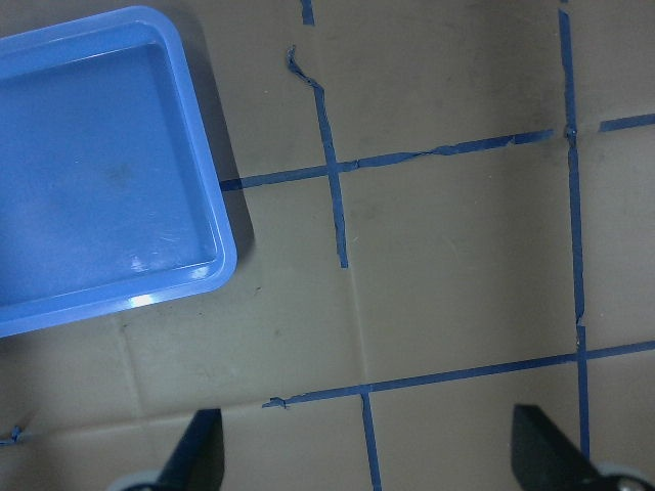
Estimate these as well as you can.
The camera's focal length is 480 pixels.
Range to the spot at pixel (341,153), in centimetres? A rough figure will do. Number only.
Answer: 47
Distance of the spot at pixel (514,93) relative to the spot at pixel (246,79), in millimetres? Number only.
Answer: 257
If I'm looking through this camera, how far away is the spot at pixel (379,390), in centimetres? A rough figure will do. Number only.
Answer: 52
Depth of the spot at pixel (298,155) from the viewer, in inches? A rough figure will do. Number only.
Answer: 18
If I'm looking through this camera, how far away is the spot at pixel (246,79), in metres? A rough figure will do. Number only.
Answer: 0.45
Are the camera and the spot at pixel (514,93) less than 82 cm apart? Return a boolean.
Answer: True
